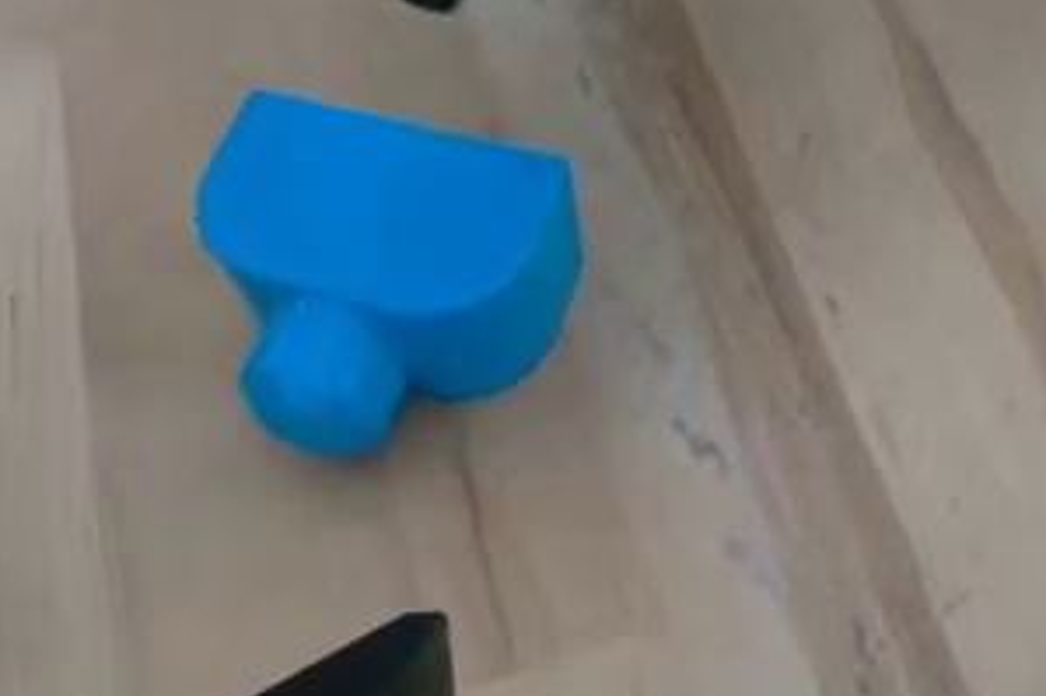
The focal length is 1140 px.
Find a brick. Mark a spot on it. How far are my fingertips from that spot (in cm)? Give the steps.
Where the fingertips would meet: at (771, 653), depth ~ 10.9 cm
Brick: at (390, 243), depth ~ 19.4 cm
Forward = object depth - fingertip depth = 19.4 - 10.9 = 8.5 cm
Right of the fingertips ~ -5.7 cm
Down from the fingertips ~ -5.6 cm
Straight-line distance = sqrt(forward**2 + right**2 + down**2) = sqrt(8.5**2 + (-5.7)**2 + (-5.6)**2) = 11.7 cm
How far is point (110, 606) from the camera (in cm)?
20.5
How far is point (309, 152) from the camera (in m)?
0.203
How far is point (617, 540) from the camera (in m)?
0.207
